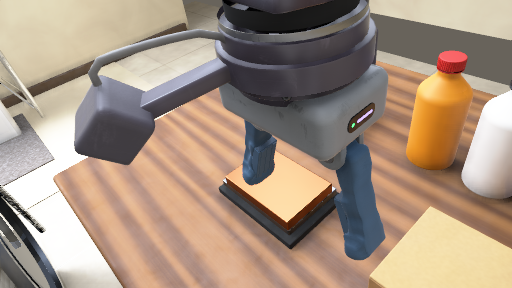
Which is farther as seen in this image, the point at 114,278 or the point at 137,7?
the point at 137,7

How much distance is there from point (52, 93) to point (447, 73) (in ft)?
10.006

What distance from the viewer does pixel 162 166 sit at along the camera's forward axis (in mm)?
725

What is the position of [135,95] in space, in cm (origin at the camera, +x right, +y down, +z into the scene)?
(-4.7, -1.9, 13.9)

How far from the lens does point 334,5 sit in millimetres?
124

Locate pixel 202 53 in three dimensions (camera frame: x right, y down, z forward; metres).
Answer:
(-0.468, -0.792, 3.093)

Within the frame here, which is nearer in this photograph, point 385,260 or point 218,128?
point 385,260

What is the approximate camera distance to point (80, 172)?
2.446 feet

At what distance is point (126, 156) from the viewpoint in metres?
0.138

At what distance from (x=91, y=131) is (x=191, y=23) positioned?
151.42 inches

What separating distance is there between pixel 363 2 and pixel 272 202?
0.432 meters

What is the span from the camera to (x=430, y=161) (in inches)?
23.83

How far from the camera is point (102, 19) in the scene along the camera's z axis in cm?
300.9

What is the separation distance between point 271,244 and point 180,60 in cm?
272.7

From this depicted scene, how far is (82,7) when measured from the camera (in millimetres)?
2869

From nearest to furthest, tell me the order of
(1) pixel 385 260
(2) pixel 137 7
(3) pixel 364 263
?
(1) pixel 385 260 → (3) pixel 364 263 → (2) pixel 137 7

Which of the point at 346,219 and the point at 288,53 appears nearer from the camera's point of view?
the point at 288,53

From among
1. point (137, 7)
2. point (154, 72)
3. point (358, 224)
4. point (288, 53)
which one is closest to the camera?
point (288, 53)

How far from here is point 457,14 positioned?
2744 mm

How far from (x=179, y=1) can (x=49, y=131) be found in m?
1.760

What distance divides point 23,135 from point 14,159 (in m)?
0.267

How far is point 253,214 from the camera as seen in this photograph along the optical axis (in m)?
0.580

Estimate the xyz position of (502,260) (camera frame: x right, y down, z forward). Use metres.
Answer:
(0.261, 0.123, 0.374)
